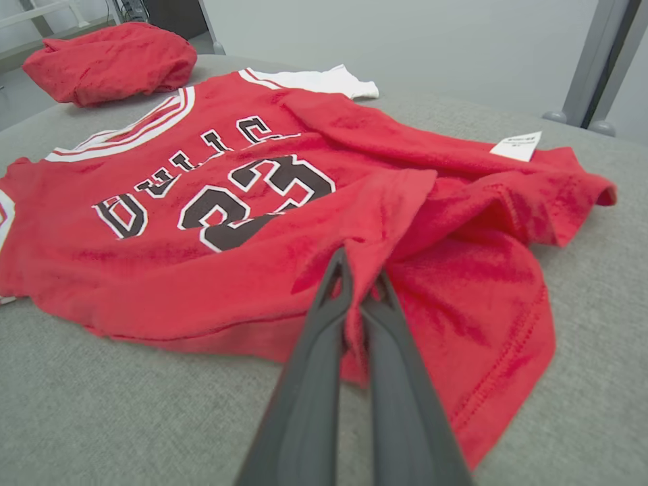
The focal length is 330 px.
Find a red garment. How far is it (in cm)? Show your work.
Position in the image: (131, 59)
Endpoints: (32, 78), (193, 48)
Size in pixels = √((193 - 32)² + (78 - 48)²) = 164 px
Real size ≈ 18.0 cm
Distance from the camera = focal length × real size / size in pixels = 330 × 18.0 / 164 = 36.2 cm
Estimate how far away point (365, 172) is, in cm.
21.6
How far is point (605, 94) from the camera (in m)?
0.469
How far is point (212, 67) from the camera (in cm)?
46.0
